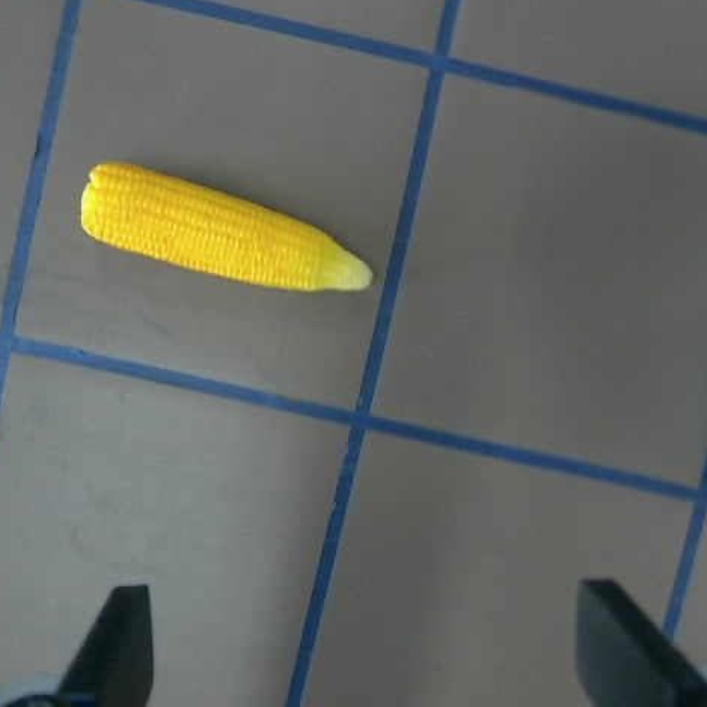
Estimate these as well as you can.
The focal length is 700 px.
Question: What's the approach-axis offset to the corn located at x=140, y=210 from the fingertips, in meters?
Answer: Still 0.268 m.

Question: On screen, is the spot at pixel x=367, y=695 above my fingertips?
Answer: No.

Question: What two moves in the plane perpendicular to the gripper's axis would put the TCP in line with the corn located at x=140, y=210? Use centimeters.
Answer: It's 11.0 cm to the left and 11.2 cm up in the gripper's frame.

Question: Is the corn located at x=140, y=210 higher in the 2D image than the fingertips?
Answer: Yes.

